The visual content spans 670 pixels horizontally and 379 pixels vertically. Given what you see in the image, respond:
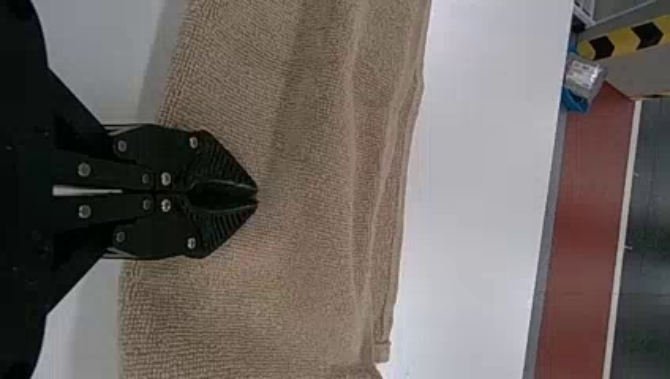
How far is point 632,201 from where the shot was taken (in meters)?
2.063

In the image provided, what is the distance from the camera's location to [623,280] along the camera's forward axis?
2010 mm

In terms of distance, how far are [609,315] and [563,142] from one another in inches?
41.68

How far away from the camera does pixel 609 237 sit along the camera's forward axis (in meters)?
1.924

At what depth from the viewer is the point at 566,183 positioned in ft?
5.641

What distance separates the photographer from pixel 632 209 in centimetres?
206.3

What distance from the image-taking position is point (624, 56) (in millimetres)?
1752

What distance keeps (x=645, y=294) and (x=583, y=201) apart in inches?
37.17

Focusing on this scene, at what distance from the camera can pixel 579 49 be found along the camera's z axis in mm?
1782

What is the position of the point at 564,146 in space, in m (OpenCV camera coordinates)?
(1.127, -0.211, 1.708)

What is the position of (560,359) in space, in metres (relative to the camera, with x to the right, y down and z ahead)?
(1.100, 0.857, 1.698)

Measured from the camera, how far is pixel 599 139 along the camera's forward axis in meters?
1.867

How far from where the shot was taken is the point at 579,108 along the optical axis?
5.803 ft

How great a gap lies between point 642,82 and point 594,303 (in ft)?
4.146

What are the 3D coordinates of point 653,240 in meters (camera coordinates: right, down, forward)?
(2.021, 0.341, 2.196)
